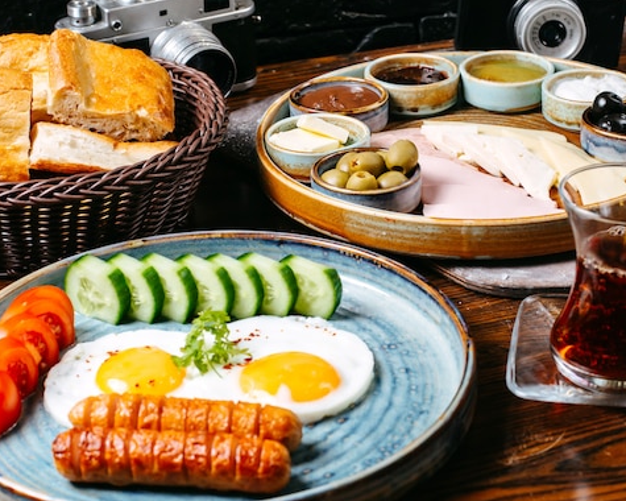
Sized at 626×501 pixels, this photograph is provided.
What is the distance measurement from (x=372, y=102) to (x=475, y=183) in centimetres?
47

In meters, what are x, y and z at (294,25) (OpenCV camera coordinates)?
(-0.07, -0.83, 3.70)

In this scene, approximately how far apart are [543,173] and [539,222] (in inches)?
11.5

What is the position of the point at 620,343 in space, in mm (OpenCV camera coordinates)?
(510, 154, 1636)

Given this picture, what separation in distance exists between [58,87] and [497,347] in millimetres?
1107

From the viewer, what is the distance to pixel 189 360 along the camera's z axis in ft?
5.62

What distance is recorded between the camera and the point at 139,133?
7.50ft

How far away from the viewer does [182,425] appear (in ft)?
4.90

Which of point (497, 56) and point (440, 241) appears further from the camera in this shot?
point (497, 56)

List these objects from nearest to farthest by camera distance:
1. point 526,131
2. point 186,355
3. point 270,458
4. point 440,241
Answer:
1. point 270,458
2. point 186,355
3. point 440,241
4. point 526,131

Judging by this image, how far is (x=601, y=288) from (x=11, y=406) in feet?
3.24

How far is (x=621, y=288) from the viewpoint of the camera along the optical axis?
1.60 metres

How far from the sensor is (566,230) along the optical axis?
2.13 meters

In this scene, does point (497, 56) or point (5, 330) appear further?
point (497, 56)

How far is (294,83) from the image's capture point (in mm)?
3258

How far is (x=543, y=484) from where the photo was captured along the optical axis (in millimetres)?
1541

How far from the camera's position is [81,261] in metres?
1.96

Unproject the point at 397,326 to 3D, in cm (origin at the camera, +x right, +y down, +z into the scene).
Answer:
(16, 14, 190)

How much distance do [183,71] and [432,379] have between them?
1.16m

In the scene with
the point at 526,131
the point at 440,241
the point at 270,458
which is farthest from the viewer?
the point at 526,131

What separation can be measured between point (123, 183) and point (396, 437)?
774 millimetres

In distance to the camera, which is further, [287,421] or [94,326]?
[94,326]

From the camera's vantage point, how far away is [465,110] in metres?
2.85
